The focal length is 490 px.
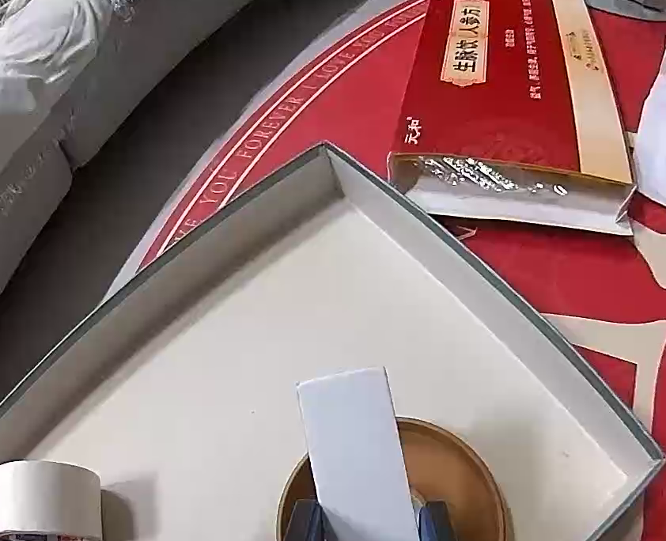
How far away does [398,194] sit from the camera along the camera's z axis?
0.680 feet

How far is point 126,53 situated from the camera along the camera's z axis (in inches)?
32.71

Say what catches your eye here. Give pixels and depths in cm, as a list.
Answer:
- red carton (508, 80): 26.2 cm
- flat white rectangular block (359, 463): 11.2 cm
- tray (225, 222): 22.9 cm
- brown disc (445, 483): 16.0 cm
- tape (47, 503): 14.8 cm

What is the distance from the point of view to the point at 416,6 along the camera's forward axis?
379 mm

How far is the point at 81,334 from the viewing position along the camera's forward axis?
21.1cm

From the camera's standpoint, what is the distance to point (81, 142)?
32.56 inches

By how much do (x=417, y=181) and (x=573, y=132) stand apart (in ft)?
0.29

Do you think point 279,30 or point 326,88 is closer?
point 326,88

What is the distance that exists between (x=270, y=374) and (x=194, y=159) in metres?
0.87

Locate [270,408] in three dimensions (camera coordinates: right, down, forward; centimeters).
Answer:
(-2.7, 5.7, 19.9)

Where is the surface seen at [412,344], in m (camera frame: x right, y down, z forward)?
(0.033, 0.031, 0.203)

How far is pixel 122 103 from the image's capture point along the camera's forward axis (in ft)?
2.92

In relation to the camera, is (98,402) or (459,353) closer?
(459,353)

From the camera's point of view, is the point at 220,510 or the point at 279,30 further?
the point at 279,30

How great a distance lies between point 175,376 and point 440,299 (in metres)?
0.13

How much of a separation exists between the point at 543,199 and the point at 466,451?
131 millimetres

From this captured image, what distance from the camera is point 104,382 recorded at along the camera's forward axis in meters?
0.23

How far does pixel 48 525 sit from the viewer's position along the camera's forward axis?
0.14 metres
